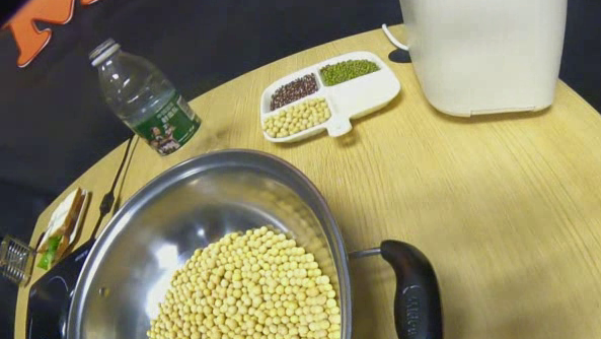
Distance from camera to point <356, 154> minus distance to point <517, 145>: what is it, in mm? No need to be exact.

Estimated 57 mm.

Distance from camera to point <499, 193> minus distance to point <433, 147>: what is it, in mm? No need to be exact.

Estimated -52 mm.

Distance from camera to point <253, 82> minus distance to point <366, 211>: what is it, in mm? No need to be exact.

Estimated 252 mm.

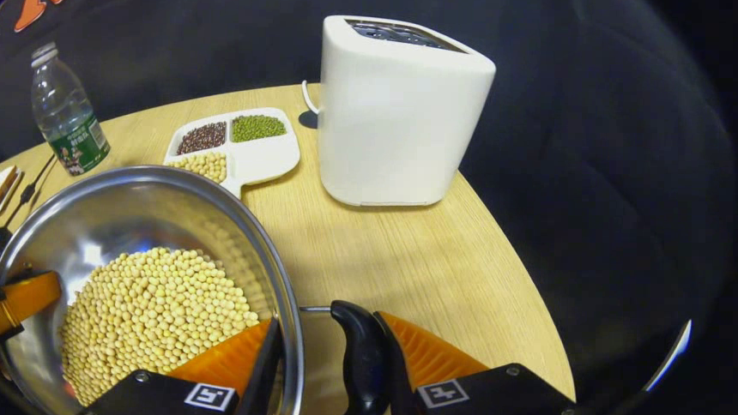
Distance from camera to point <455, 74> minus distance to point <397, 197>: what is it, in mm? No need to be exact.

Estimated -80 mm.

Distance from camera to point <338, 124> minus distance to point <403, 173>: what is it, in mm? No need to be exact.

Estimated -27 mm.

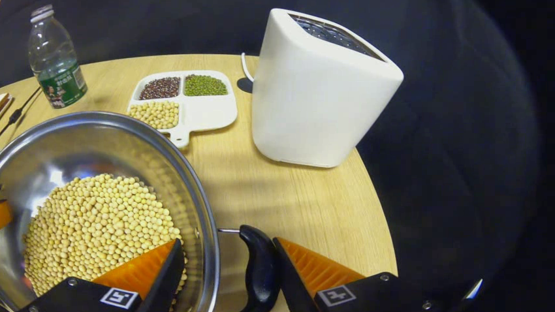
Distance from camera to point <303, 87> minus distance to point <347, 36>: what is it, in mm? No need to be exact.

Estimated -58 mm.

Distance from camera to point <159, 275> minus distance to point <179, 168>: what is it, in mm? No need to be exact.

Estimated -51 mm.

